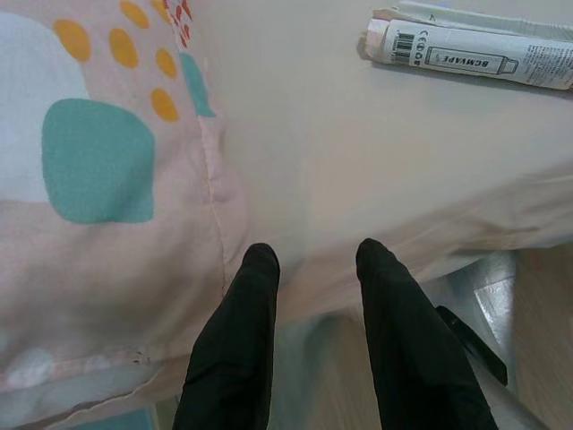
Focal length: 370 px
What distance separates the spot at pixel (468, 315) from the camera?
56.6 centimetres.
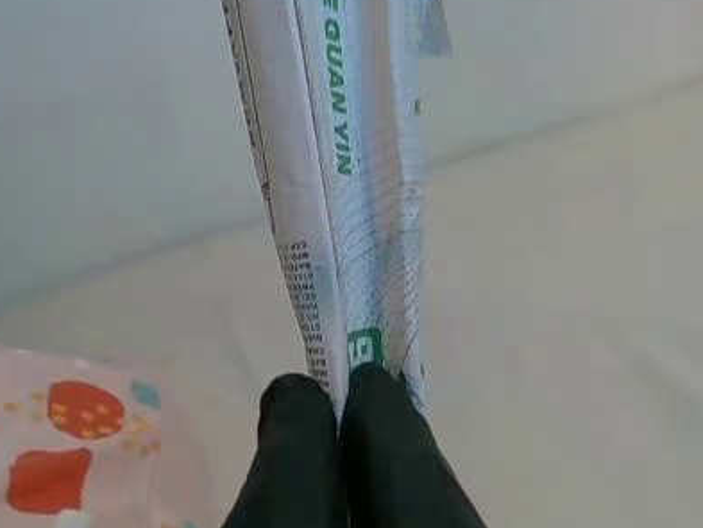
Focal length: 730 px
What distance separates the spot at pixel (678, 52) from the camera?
97.0 centimetres.
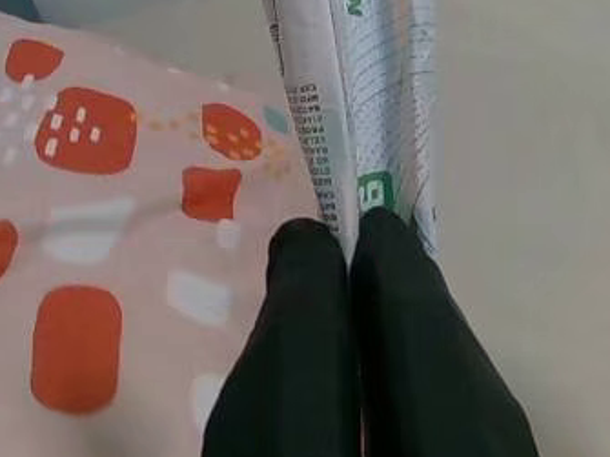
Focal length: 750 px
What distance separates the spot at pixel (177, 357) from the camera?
42.6 centimetres.
